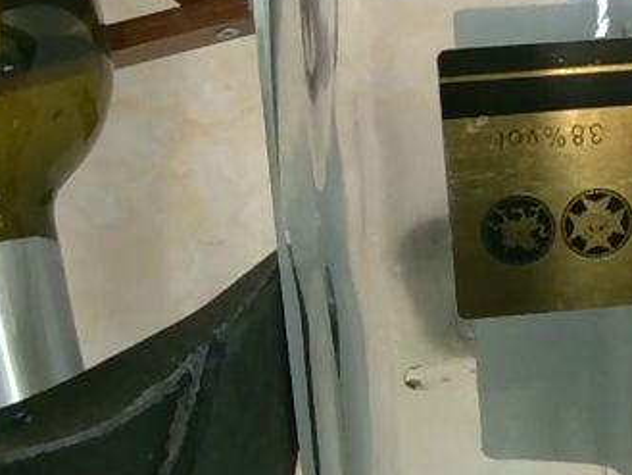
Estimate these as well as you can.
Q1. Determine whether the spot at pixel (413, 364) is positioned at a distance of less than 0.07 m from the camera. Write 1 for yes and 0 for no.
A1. 0

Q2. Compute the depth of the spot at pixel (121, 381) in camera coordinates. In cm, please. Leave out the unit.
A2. 9.3

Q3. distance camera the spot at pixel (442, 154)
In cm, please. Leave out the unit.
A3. 10.4

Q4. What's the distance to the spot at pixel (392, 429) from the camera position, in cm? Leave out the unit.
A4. 11.5

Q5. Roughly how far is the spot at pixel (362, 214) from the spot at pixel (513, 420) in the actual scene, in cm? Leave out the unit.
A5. 3.4

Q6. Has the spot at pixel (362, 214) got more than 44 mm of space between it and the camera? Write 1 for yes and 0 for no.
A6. 1

